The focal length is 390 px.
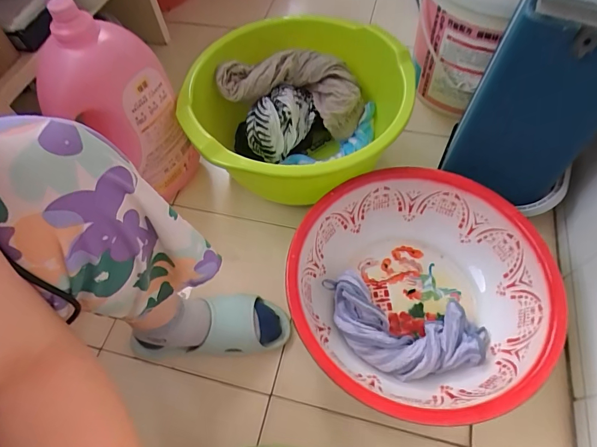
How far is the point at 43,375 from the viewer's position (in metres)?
0.28

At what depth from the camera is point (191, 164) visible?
77.5cm

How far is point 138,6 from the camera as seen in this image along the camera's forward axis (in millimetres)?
962

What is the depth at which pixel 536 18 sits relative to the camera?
45.0 centimetres

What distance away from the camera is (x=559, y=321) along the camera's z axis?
527mm

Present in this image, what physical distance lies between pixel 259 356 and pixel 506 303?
404 mm

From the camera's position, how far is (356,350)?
59.5 centimetres

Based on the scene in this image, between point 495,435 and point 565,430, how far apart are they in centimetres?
10.4

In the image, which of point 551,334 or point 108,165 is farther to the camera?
point 551,334

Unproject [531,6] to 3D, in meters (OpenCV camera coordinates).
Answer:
(0.294, -0.273, 0.490)

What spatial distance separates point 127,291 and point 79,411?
11.6 cm

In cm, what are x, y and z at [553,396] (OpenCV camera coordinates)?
(38.0, 25.8, 58.1)

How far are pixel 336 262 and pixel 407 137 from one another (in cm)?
34.0

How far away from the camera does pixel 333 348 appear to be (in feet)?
1.97

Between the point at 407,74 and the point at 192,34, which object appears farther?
the point at 192,34

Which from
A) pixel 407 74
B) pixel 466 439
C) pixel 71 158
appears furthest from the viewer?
pixel 407 74

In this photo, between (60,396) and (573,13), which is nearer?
(60,396)

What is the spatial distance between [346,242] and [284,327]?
0.19 m

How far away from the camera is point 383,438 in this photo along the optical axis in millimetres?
561

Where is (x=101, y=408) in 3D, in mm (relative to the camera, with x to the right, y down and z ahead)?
(-149, 140, 295)

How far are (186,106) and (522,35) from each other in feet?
1.62

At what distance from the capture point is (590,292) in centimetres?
60.1

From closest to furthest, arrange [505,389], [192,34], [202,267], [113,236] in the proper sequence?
[113,236] → [202,267] → [505,389] → [192,34]
